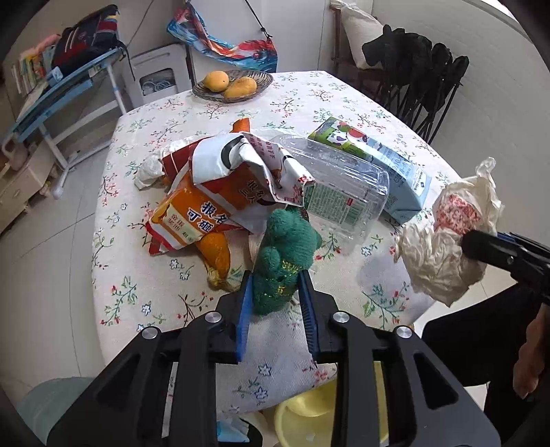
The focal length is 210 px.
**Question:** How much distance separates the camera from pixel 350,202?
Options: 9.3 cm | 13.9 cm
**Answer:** 13.9 cm

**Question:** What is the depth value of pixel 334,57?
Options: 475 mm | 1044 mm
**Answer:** 1044 mm

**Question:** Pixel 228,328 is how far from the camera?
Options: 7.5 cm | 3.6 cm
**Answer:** 7.5 cm

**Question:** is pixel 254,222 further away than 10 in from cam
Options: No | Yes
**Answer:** No

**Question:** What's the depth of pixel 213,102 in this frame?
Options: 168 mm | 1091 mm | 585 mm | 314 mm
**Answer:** 314 mm

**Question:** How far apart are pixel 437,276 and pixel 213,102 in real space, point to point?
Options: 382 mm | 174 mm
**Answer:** 382 mm

